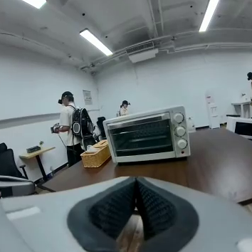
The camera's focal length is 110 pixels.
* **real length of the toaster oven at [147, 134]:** 414 millimetres
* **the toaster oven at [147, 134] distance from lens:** 537 millimetres
